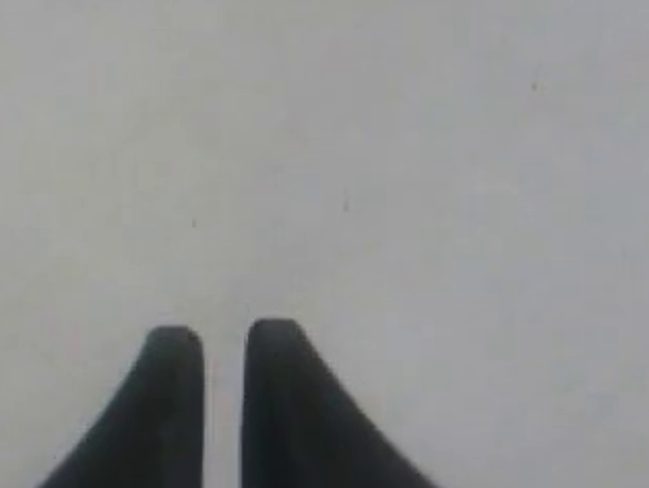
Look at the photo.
The spot at 166,92 has a depth from the camera of thirty-five centimetres.
The camera sees the spot at 271,238 at a depth of thirty-six centimetres.
Measured in 3D, the distance from the spot at 118,214 to the spot at 75,358 is five centimetres.
A string stretched from the spot at 499,327 to the spot at 58,261 would measure sixteen centimetres.
